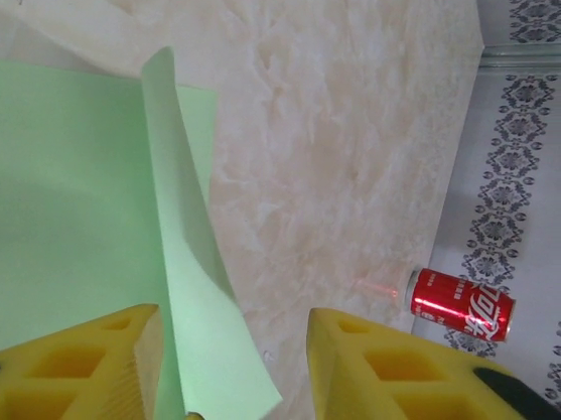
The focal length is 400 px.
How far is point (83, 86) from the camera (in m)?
0.129
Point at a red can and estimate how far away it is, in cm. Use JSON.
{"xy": [467, 306], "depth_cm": 48.0}
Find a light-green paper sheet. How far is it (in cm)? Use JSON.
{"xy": [92, 163], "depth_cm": 13.6}
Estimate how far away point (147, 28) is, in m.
0.144
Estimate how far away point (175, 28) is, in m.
0.154
